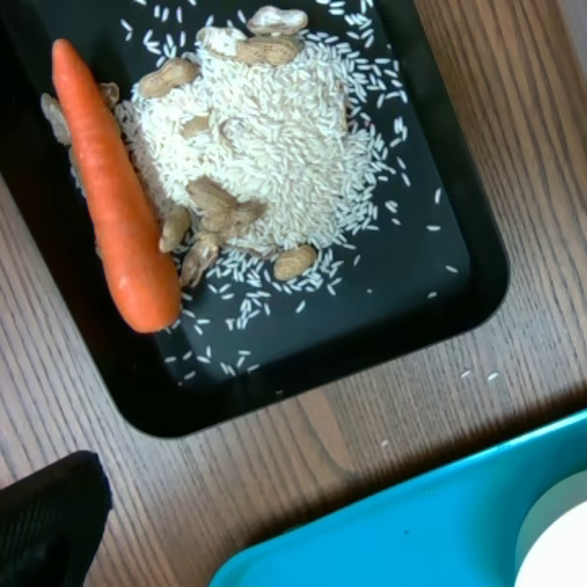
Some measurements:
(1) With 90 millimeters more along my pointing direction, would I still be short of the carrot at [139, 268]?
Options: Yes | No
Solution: Yes
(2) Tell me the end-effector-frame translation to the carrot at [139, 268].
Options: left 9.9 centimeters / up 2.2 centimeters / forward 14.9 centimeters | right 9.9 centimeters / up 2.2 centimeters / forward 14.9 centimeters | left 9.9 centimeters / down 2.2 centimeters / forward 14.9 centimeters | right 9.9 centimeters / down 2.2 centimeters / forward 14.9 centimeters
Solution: left 9.9 centimeters / down 2.2 centimeters / forward 14.9 centimeters
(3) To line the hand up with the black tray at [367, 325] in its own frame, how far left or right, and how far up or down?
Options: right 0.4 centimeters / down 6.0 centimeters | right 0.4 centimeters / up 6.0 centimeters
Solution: right 0.4 centimeters / down 6.0 centimeters
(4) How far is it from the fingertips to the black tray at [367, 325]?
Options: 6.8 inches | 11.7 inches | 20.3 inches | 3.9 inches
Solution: 6.8 inches
